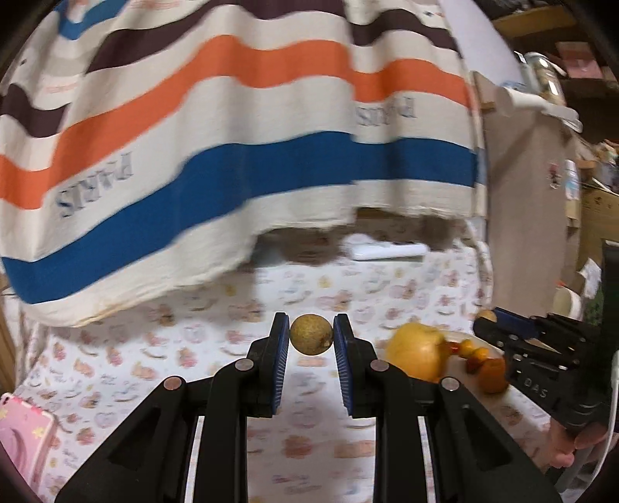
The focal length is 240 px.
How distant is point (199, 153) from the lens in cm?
18.1

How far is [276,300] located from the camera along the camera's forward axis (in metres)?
0.323

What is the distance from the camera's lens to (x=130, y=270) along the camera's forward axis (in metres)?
0.213

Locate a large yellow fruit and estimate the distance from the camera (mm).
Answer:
(416, 355), 234 mm

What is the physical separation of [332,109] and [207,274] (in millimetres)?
226

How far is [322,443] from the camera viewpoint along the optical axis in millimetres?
189

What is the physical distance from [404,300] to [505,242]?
0.272m

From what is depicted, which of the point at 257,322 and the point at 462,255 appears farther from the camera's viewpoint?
the point at 462,255

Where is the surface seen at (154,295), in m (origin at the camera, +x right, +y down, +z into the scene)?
(-0.170, 0.041, 0.221)

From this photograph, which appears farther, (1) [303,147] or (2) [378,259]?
(2) [378,259]

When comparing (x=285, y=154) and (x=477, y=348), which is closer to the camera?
(x=285, y=154)

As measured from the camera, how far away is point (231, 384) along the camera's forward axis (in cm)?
6.6

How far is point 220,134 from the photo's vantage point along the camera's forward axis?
183mm

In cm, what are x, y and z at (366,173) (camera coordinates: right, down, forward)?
(9.8, -14.2, 37.6)

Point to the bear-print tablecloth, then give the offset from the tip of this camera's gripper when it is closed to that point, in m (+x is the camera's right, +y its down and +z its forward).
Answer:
[185,367], offset (-0.180, 0.126, 0.160)

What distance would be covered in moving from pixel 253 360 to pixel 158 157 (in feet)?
0.773

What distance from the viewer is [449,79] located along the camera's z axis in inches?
9.99

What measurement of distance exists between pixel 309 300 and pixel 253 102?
273 mm

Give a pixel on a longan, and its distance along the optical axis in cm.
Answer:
(311, 333), 11.9 cm

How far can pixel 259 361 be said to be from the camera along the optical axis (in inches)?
3.22

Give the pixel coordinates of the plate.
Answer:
(457,367)
